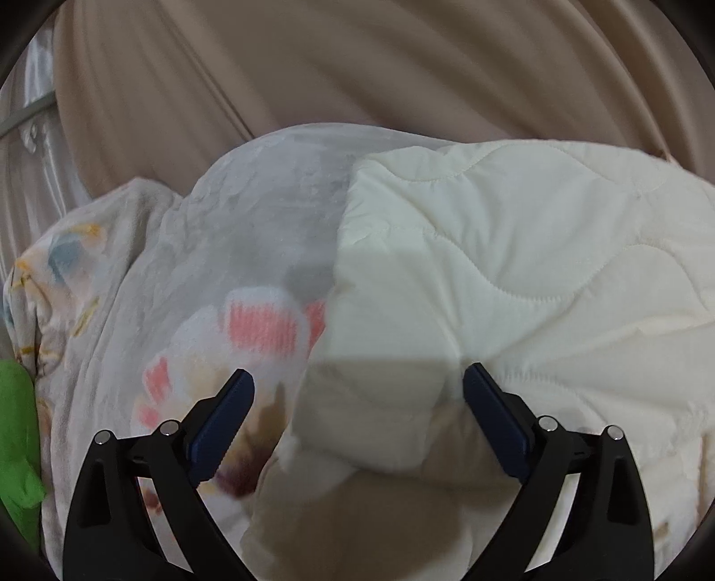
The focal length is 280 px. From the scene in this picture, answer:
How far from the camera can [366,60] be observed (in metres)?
0.205

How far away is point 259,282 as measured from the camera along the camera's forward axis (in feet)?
0.648

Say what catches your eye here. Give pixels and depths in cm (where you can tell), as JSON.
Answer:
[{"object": "grey fleece blanket", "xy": [250, 242], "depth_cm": 21.9}, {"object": "cream quilted jacket", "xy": [514, 276]}]

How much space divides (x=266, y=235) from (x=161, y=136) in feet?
1.063

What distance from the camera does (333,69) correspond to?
0.718ft

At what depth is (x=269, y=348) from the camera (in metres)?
0.164

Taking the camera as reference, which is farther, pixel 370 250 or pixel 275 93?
pixel 275 93

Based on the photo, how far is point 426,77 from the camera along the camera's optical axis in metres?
0.205

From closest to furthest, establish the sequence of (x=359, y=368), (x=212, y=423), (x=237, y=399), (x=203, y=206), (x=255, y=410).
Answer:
(x=212, y=423) < (x=237, y=399) < (x=359, y=368) < (x=255, y=410) < (x=203, y=206)

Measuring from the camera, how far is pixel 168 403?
15.7 cm

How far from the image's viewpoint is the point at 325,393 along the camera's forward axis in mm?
116

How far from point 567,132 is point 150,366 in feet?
1.537

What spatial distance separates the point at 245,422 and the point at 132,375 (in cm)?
14.6

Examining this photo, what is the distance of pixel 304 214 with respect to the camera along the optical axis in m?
0.220

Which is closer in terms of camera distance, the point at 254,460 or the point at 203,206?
the point at 254,460

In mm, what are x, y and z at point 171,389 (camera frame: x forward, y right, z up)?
(163, -138, -71)

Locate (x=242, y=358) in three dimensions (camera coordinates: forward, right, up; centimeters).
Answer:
(16.4, -7.3, -4.1)

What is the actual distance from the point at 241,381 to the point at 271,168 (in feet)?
0.725
